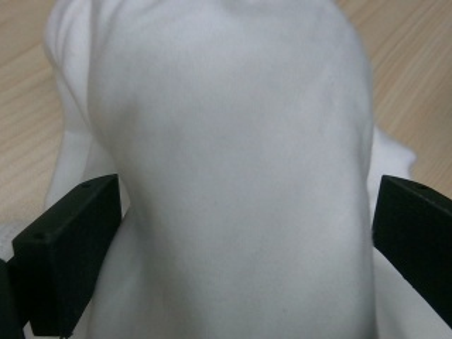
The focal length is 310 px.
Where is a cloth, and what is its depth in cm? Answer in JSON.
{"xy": [232, 127], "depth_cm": 6.5}
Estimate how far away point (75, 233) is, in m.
0.067
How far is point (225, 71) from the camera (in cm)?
6.8
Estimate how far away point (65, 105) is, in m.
0.133
